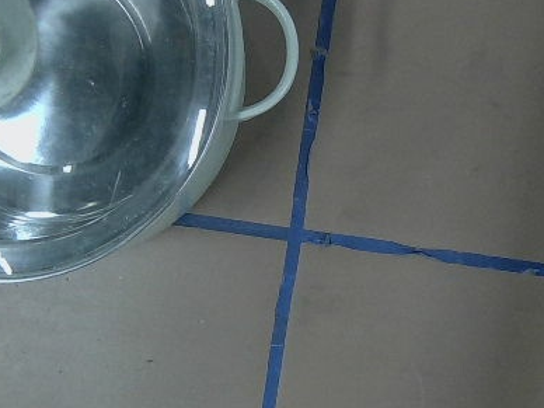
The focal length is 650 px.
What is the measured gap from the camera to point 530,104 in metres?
0.473

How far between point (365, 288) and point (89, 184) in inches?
8.33

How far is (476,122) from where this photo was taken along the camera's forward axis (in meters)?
0.474

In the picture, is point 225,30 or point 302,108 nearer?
point 225,30

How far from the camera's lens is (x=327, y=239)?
480 millimetres

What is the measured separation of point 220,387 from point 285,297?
3.33 inches

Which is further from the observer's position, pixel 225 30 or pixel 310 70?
pixel 310 70

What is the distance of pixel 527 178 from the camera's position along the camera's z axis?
477 mm

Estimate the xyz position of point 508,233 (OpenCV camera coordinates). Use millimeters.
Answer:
(175, 22, 480)

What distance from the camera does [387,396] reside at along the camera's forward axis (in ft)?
1.602

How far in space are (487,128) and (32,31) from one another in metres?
0.317

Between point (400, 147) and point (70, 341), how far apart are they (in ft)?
0.928

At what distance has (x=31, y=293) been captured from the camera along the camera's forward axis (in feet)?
1.581

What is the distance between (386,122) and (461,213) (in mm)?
87

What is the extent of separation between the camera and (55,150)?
409mm

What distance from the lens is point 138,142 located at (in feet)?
1.333

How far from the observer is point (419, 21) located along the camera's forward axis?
0.469 meters

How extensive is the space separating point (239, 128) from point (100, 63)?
0.353ft

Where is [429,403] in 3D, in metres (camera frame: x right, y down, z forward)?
(0.120, 0.152, 0.489)

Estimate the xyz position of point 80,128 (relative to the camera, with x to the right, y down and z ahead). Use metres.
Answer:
(-0.119, -0.047, 0.411)

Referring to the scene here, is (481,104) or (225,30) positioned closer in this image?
(225,30)
